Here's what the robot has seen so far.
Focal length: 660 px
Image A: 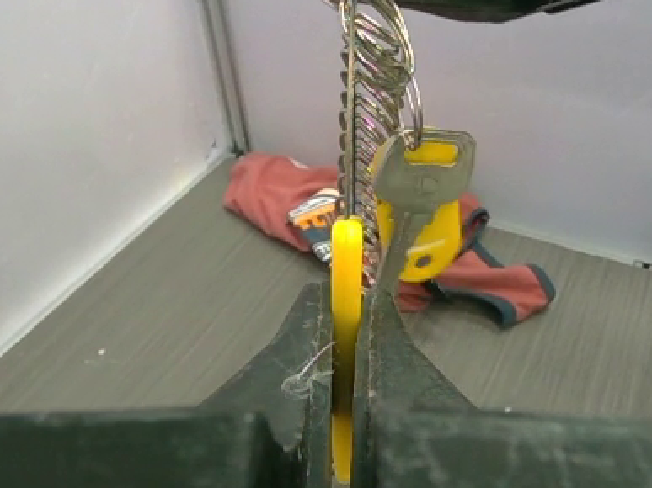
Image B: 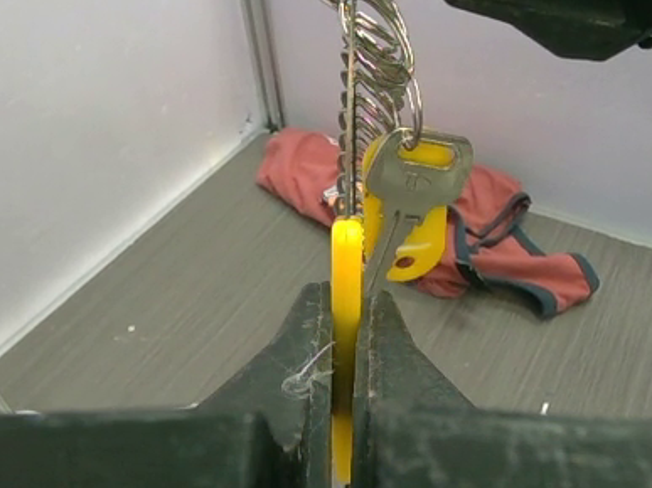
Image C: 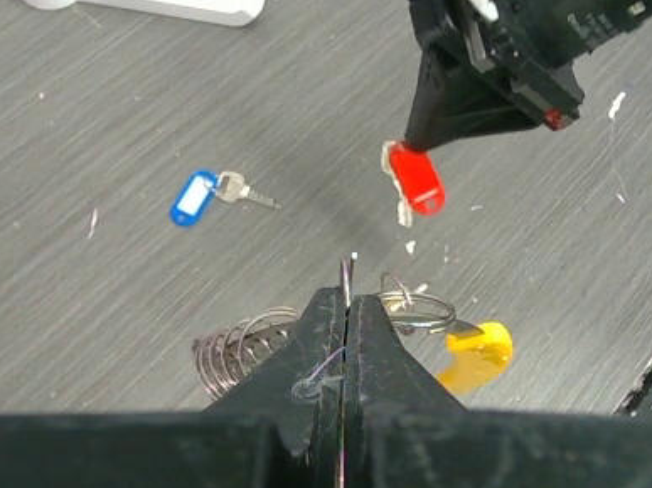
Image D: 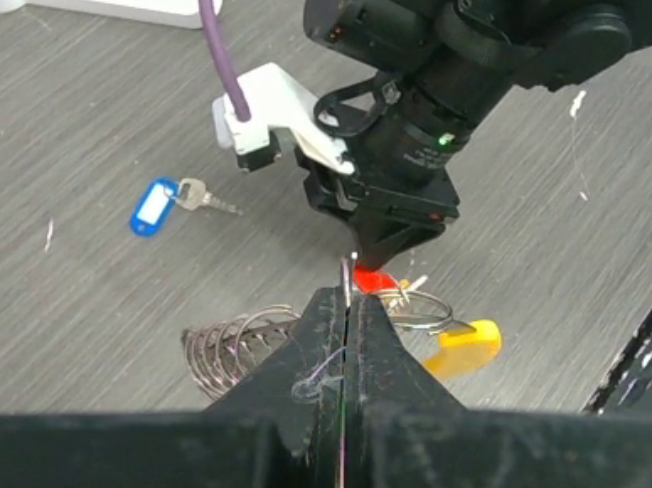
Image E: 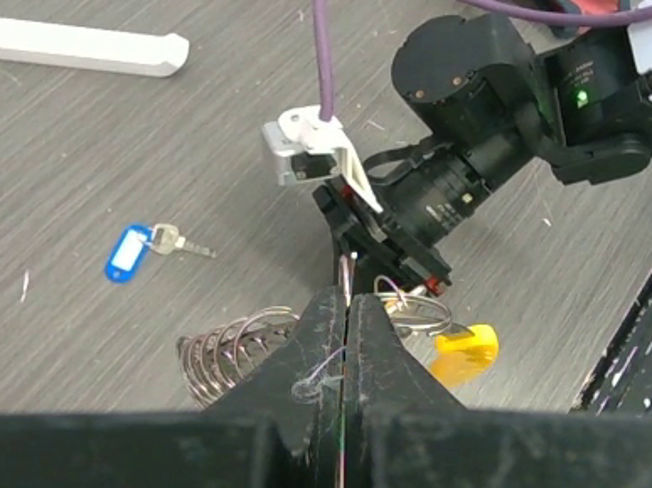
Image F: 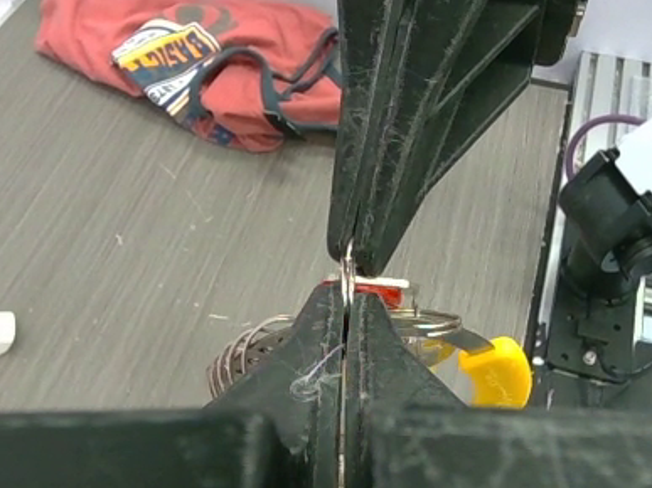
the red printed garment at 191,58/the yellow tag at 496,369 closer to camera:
the yellow tag
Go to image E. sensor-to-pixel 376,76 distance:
60.3 cm
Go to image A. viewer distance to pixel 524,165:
85.8 cm
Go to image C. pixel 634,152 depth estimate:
55.1 cm
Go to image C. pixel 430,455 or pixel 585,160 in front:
pixel 430,455
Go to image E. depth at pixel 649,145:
37.5 cm
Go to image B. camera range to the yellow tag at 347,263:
12.0 cm
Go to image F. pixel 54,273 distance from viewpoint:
63.2 cm
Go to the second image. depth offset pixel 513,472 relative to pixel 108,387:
-67.1 cm
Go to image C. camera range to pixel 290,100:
54.9 cm
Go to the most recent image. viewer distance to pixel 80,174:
69.8 cm
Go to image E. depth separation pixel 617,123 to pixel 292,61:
23.4 cm
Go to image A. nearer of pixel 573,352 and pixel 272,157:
pixel 573,352
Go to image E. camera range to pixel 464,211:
42.0 cm
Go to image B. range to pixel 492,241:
77.9 cm
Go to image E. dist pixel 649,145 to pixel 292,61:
33.1 cm
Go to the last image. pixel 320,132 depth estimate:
67.3 cm
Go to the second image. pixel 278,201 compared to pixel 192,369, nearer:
pixel 192,369
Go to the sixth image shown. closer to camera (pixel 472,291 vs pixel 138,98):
pixel 472,291
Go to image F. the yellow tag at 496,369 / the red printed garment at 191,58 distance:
63.9 cm
